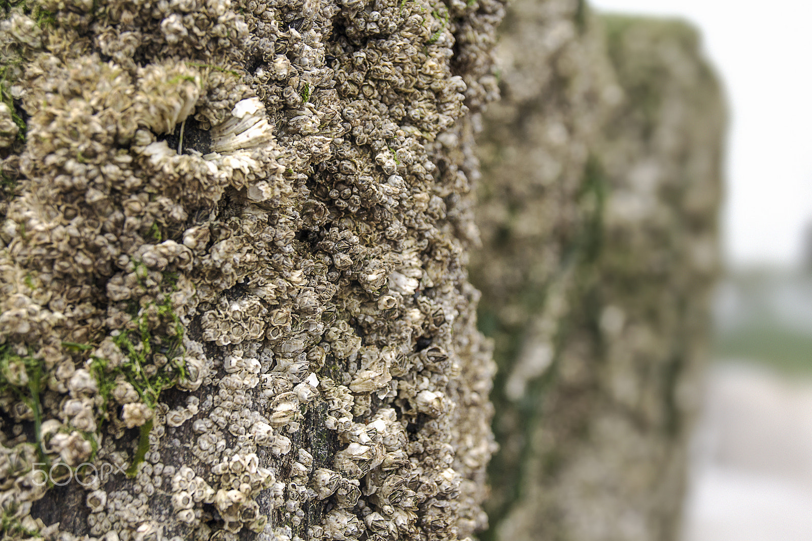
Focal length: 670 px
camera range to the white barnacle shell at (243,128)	7.1 inches
